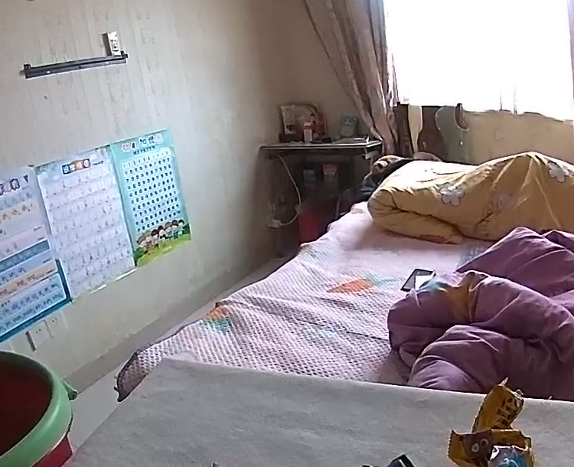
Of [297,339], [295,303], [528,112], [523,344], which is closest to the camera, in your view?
[523,344]

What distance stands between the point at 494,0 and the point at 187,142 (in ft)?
6.54

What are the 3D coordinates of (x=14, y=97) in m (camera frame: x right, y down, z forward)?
(-0.968, -0.556, 1.496)

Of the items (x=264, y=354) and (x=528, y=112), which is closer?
(x=264, y=354)

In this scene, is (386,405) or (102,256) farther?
(102,256)

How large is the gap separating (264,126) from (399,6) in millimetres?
1191

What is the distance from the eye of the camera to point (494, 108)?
8.479 feet

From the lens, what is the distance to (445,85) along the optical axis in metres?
2.69

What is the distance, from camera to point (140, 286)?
210.6cm

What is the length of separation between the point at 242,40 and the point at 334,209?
1213 mm

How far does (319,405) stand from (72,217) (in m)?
1.63

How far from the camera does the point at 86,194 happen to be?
181.5cm

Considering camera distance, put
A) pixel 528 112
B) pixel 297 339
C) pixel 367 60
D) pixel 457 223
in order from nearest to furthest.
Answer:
pixel 297 339, pixel 457 223, pixel 528 112, pixel 367 60

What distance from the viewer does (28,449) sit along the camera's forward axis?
0.29 m

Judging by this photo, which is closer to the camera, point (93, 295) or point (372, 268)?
point (372, 268)

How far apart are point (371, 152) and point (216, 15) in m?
1.21

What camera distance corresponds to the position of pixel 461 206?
175.2 cm

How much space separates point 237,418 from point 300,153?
8.955 feet

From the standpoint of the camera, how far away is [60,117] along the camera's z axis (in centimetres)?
168.7

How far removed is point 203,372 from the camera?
1.543ft

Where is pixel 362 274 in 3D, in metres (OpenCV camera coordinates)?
(0.247, 0.127, 1.529)

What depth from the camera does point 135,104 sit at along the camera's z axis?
6.667ft

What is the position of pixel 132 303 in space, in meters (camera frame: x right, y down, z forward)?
(-0.705, 0.314, 2.062)
